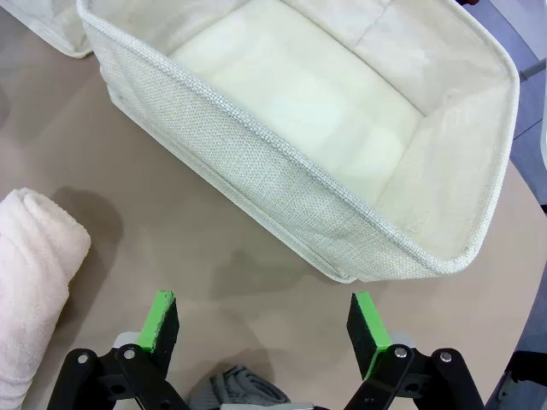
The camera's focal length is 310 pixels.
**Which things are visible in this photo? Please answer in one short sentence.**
A cream fabric basket, part of another similar one, a pale pink towel, a dark grey folded cloth and a black gripper with green tips are visible on and around a beige table.

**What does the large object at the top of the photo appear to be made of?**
It appears to be made of woven fabric.

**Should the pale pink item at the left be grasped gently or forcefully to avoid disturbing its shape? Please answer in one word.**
Gently

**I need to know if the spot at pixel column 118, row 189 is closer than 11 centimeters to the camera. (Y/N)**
N.

